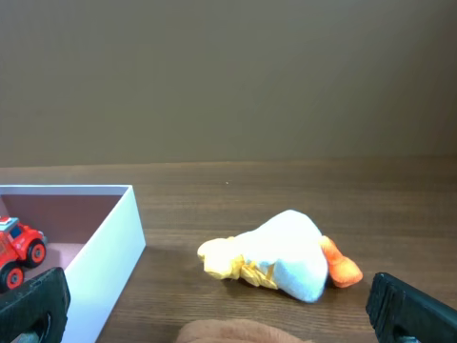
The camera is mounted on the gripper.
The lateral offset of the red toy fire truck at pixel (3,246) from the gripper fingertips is 0.242 metres to the left.
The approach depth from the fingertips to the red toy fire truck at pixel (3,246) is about 0.196 metres.
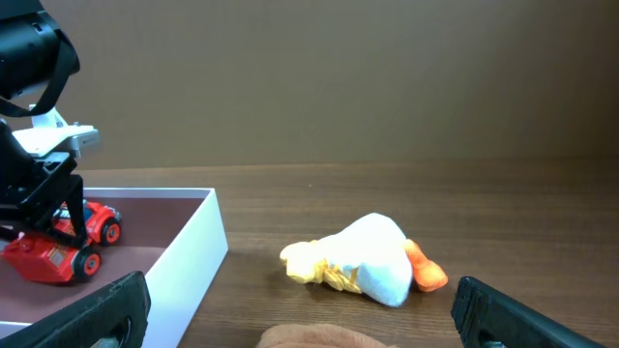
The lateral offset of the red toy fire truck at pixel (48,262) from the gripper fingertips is 0.256 metres to the left.
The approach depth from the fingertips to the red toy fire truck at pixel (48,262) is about 0.169 metres.
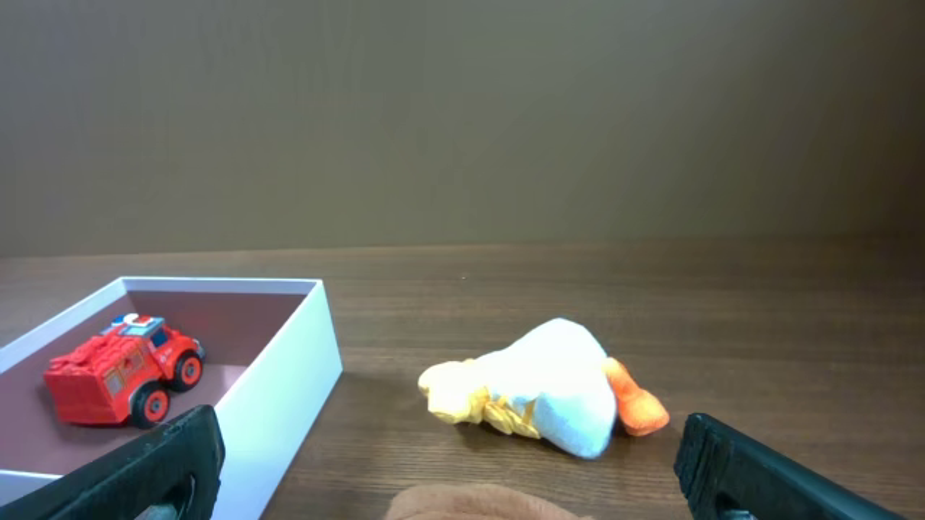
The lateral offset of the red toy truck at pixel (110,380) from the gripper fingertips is 0.243 metres to the left.
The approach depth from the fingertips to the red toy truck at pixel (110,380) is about 0.185 metres.
